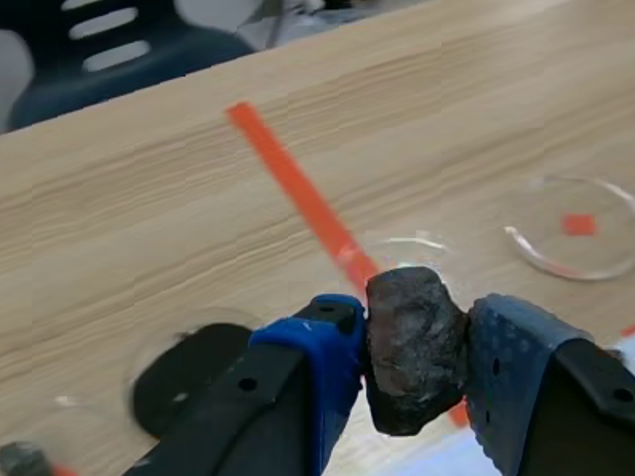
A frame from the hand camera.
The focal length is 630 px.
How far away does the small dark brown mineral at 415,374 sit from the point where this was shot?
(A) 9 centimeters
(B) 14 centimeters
(B) 14 centimeters
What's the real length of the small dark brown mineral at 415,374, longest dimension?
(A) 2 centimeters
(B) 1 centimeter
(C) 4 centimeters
(C) 4 centimeters
